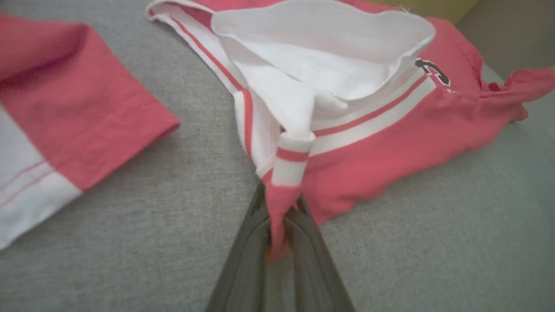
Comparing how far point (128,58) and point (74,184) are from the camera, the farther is point (128,58).
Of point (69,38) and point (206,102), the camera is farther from point (206,102).
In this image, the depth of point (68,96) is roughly 7.4 cm.
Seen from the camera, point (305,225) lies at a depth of 7.4 cm.
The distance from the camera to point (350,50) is 12.2 cm.
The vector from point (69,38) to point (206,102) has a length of 5.9 cm.
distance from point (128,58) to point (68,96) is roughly 5.2 cm
